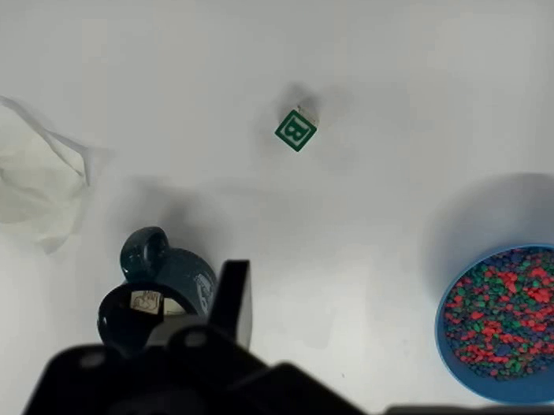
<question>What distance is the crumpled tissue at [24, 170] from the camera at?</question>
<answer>Roughly 62.7 cm from the viewpoint.</answer>
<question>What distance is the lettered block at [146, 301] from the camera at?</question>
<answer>Roughly 62.7 cm from the viewpoint.</answer>
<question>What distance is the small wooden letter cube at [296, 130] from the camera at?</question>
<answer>Roughly 55.7 cm from the viewpoint.</answer>
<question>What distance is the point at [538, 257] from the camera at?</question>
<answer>Roughly 55.1 cm from the viewpoint.</answer>
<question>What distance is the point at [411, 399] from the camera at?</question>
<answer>Roughly 65.9 cm from the viewpoint.</answer>
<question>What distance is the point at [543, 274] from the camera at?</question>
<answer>Roughly 55.7 cm from the viewpoint.</answer>
